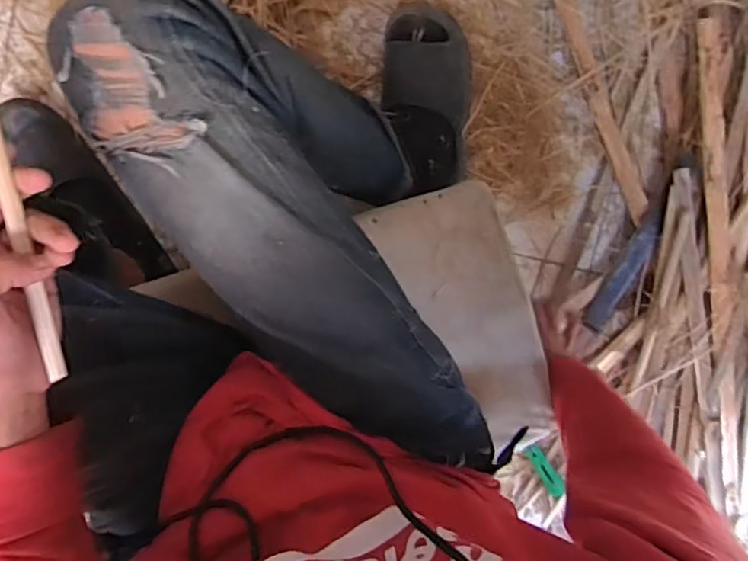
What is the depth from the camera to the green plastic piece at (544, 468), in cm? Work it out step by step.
Edge pixels: (530, 446), (561, 497)
Physical size across the view ≈ 9.4 cm
Size in the image = √((561 − 530)² + (497 − 446)²) = 60 px
Focal length ≈ 600 px
Distance = focal length × physical size ÷ size in the image = 600 × 9.4 ÷ 60 = 94.0 cm
